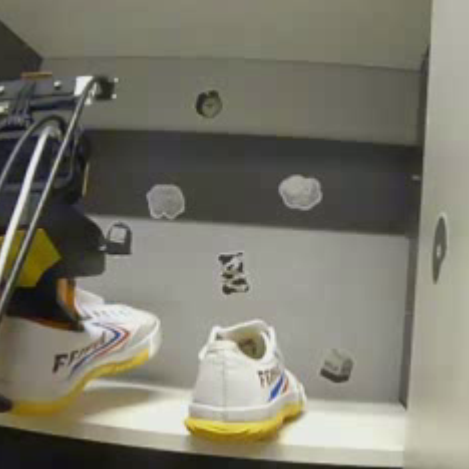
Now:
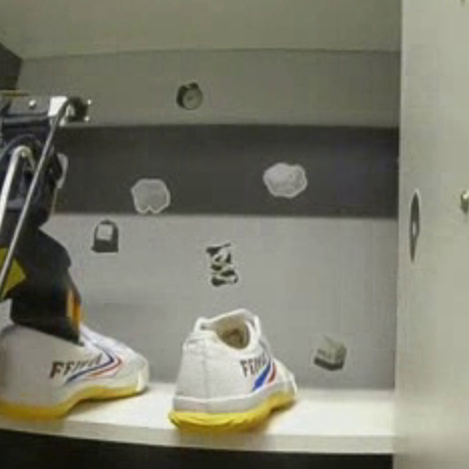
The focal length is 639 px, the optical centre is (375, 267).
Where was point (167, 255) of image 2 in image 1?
[179, 261]
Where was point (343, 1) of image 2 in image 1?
[368, 18]
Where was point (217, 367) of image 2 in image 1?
[235, 377]
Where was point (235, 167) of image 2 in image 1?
[251, 177]
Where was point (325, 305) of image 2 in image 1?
[334, 318]
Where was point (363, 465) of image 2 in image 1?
out of view
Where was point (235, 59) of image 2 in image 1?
[257, 69]
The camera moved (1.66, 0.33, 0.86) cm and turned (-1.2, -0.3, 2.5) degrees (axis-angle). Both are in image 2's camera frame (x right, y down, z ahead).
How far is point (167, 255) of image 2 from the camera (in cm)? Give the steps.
In image 1: (179, 261)
Lens distortion: too large to triangulate
Depth by eye ≈ 71.5 cm
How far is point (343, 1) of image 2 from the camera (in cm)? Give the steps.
In image 1: (368, 18)
Lens distortion: too large to triangulate
Depth by eye ≈ 59.9 cm
